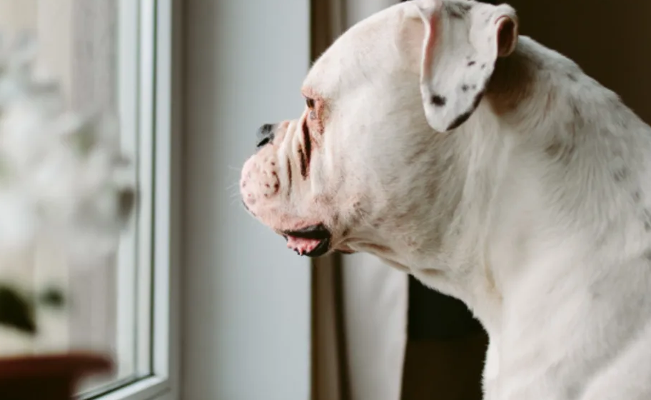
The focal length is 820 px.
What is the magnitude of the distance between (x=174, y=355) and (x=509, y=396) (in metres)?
0.71

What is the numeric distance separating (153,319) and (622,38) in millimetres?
1505

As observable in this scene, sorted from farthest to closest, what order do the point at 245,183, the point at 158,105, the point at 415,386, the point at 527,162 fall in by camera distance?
the point at 415,386 → the point at 158,105 → the point at 245,183 → the point at 527,162

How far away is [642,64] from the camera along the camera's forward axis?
2207 mm

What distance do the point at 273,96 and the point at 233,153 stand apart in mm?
117

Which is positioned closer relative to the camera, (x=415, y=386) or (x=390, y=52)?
(x=390, y=52)

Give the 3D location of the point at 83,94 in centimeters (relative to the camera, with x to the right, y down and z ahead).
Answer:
(-31, -14, 105)

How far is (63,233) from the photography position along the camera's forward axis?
31cm

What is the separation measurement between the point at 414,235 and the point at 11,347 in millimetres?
435

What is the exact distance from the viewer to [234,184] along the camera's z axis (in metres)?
1.32

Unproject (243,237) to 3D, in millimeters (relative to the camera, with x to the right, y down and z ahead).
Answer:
(-138, 63, 1378)

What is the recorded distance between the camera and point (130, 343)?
1266 mm

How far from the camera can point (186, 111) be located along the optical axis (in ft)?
4.58

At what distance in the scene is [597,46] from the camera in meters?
2.20

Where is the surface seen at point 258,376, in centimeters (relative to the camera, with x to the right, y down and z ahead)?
(-11, 30, 137)

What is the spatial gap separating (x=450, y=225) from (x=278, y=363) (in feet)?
1.98

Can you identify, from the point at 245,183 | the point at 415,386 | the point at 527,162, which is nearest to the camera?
the point at 527,162

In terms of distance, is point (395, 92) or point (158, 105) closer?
point (395, 92)

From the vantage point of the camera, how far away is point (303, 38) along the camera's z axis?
1.37 meters

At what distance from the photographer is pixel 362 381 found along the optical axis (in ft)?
4.58

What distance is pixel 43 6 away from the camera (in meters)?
0.92

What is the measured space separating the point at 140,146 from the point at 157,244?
0.53 feet

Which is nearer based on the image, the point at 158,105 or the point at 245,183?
the point at 245,183
